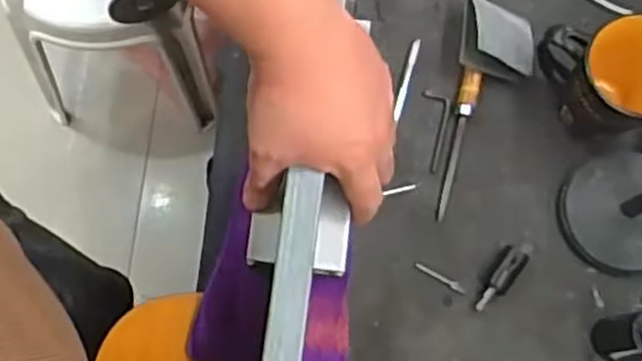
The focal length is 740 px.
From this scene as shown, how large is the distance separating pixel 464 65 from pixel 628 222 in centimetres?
20.4

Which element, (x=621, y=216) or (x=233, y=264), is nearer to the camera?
(x=233, y=264)

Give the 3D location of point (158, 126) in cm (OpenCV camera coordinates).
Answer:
(-33.1, -11.0, 148.6)

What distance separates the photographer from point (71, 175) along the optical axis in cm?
149.6

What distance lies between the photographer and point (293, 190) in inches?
19.74

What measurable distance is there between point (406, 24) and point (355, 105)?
0.954 feet

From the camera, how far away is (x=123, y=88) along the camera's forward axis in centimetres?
148.9

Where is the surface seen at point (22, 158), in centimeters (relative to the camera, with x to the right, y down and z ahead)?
(-62.4, -4.6, 149.4)

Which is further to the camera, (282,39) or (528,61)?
(528,61)

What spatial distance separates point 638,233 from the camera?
0.690 metres

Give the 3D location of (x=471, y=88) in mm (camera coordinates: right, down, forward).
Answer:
(139, -86, 714)

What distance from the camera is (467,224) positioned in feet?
2.289

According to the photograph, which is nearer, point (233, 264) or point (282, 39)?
point (282, 39)

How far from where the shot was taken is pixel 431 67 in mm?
741

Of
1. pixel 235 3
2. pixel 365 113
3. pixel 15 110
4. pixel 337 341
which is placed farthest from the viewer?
pixel 15 110

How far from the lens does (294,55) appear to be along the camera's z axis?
0.462m

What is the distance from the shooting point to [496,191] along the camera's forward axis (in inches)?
27.74

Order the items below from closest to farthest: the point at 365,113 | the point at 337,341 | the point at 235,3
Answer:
the point at 235,3 < the point at 365,113 < the point at 337,341

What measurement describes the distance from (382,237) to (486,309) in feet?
0.370

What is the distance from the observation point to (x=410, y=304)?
2.238 feet

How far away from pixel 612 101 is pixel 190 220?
98.6 centimetres

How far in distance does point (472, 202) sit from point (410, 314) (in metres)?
0.119

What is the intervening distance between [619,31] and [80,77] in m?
1.137
